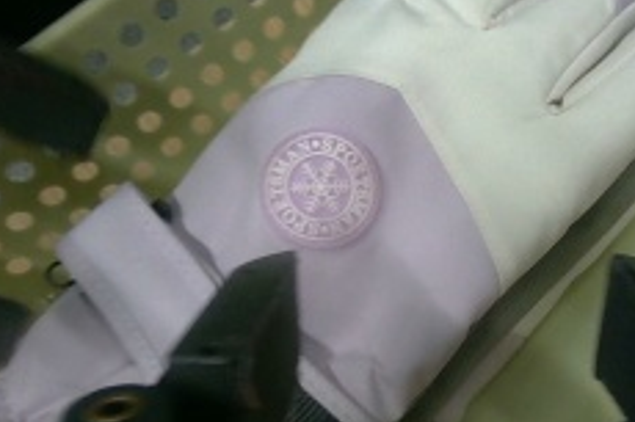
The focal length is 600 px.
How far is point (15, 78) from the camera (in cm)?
15.8
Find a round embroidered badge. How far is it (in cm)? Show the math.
Location: (321, 188)
Endpoints: (263, 188), (379, 188)
Span in pixels = 379 − 263 = 116 px
Physical span ≈ 2.8 cm
Distance from the camera = focal length × physical span / span in pixels = 600 × 2.8 / 116 = 14.5 cm
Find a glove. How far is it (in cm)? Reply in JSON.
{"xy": [387, 202], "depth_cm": 13.8}
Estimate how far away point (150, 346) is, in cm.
12.9
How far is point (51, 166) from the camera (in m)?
0.210
